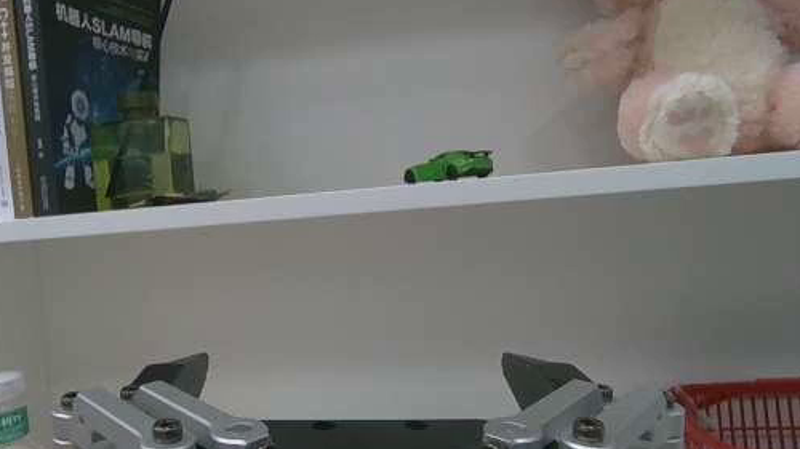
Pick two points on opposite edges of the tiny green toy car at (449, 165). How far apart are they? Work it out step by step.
Real size ≈ 7.4 cm
Edge pixels: (406, 169), (493, 162)
Size in pixels = √((493 − 406)² + (169 − 162)²) = 87 px
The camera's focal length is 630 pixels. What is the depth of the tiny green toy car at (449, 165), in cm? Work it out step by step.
Depth = focal length × real size / size in pixels = 630 × 7.4 / 87 = 53.6 cm
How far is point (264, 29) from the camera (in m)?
0.718
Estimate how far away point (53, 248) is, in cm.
78.4
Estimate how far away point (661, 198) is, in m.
0.648
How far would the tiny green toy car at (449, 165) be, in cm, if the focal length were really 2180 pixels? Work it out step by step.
Depth = focal length × real size / size in pixels = 2180 × 7.4 / 87 = 185.4 cm
